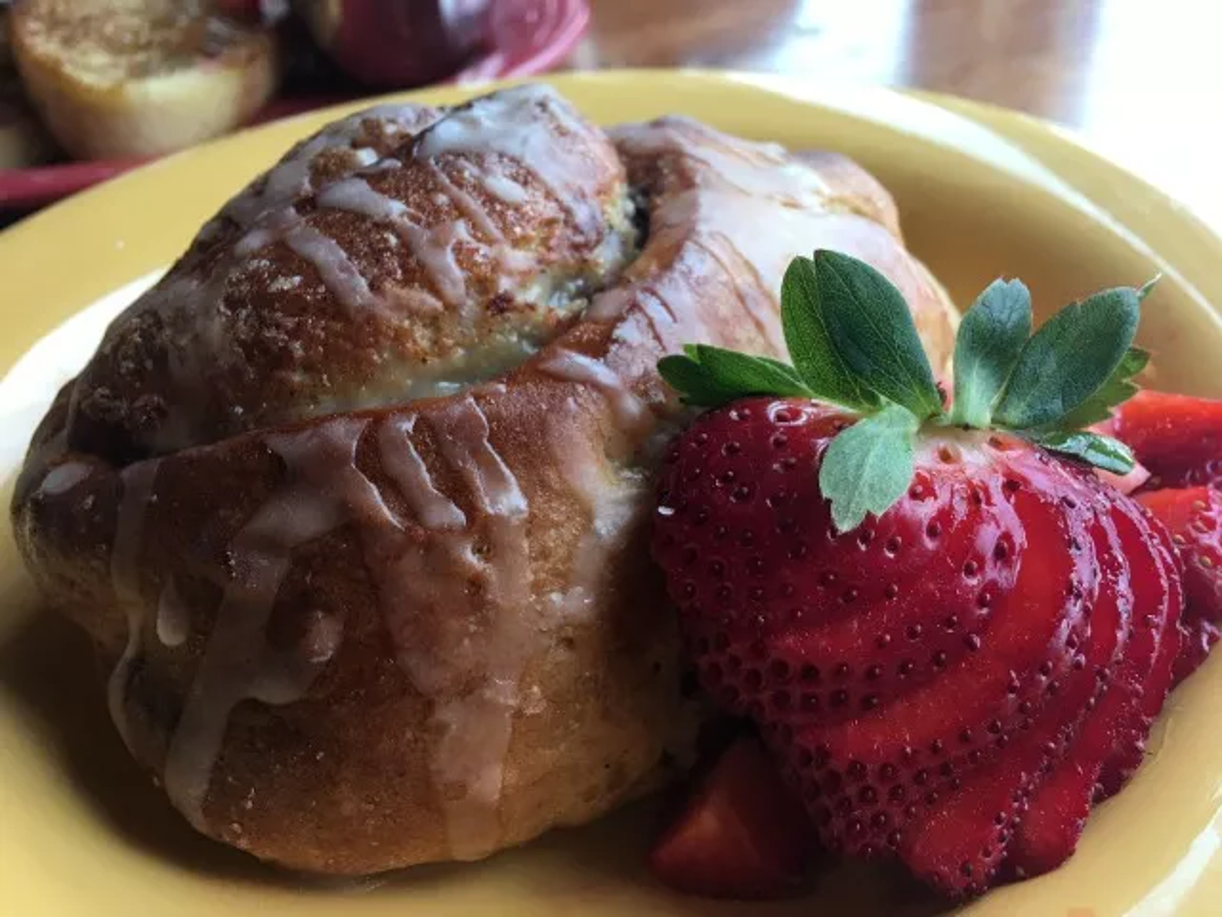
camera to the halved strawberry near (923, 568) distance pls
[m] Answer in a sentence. Looking through the camera, the halved strawberry near (923, 568) is about 0.161 m away.
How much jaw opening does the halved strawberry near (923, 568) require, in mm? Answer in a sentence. The real-world width of the halved strawberry near (923, 568) is close to 41 mm.
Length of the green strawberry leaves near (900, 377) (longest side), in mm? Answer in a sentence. Tip to tip, the green strawberry leaves near (900, 377) measures about 43 mm.
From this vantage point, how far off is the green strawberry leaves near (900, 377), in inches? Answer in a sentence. The green strawberry leaves near (900, 377) is at a depth of 6.6 in.
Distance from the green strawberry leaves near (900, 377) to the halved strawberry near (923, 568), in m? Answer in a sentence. The segment joining the halved strawberry near (923, 568) and the green strawberry leaves near (900, 377) has a length of 0.017 m.
